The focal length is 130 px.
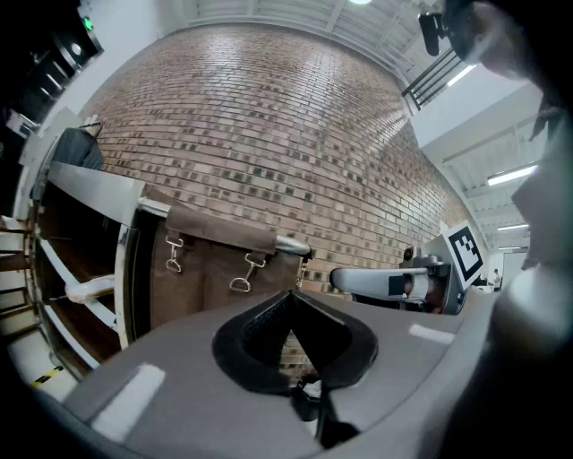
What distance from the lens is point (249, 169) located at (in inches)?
28.10

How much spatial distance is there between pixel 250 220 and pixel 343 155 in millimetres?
771

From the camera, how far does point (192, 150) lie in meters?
0.658

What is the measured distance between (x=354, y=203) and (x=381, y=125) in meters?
1.041

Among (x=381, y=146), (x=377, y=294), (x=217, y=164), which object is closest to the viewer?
(x=377, y=294)

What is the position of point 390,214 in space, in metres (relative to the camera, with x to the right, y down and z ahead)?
(0.784, -0.087, 0.887)

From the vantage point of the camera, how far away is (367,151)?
2.982ft

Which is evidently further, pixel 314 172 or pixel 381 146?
pixel 381 146

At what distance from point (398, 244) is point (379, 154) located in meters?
0.754

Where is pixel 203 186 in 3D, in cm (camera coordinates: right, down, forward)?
(-46.0, -21.4, 65.5)

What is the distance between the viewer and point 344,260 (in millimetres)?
768

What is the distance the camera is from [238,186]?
2.274 feet

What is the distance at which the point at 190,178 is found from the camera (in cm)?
64.3

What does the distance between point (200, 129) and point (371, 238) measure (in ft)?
4.395

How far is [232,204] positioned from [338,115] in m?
1.109

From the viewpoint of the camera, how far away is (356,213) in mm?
820

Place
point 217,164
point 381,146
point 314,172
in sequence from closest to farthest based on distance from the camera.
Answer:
1. point 217,164
2. point 314,172
3. point 381,146

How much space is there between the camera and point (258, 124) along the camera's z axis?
75.5 cm

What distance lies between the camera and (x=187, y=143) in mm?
654

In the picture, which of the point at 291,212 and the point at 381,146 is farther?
the point at 381,146

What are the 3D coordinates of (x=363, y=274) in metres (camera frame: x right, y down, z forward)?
(0.083, 0.054, 0.134)

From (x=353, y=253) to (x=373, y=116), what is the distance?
1.387 m

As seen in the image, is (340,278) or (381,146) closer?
(340,278)
